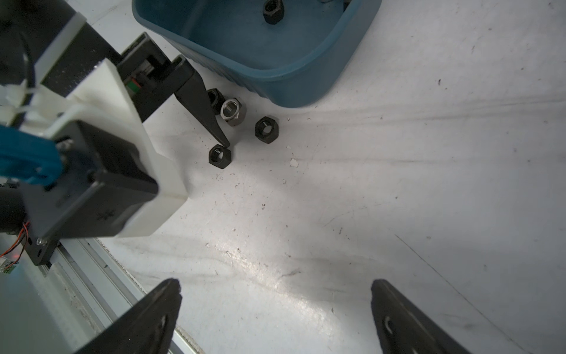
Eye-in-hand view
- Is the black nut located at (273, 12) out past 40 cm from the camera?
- Nope.
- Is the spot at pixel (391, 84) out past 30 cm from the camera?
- Nope.
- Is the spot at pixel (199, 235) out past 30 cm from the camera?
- Nope.
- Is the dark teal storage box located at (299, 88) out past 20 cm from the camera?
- Nope.
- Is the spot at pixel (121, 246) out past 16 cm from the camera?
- Yep.
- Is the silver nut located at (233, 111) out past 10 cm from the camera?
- Yep.
